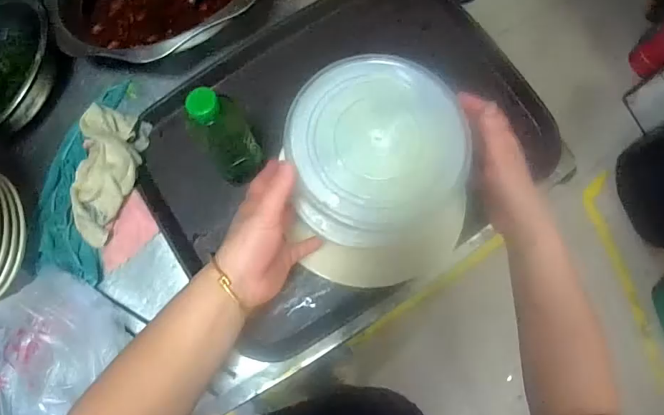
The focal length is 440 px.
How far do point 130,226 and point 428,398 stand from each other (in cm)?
107.5

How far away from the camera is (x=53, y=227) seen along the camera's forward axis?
1.786 feet

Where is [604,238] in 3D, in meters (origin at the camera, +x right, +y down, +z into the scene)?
(0.946, 0.087, 1.304)

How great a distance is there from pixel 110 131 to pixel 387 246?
0.411 m

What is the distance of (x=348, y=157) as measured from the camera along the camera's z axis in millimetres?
402

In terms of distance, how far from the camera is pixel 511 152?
0.376 m

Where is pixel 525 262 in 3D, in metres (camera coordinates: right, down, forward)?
(0.179, 0.047, 0.375)

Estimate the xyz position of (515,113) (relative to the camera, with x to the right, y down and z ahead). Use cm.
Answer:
(26.9, -13.7, 59.0)

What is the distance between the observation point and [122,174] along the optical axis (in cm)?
54.0

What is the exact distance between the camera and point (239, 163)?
0.512m

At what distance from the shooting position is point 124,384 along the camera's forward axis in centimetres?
29.0

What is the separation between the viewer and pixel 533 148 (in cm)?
58.6

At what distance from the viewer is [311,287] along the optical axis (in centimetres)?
56.9

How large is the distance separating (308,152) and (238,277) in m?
0.127

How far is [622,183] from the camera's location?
54.68 inches

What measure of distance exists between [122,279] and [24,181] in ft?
0.825
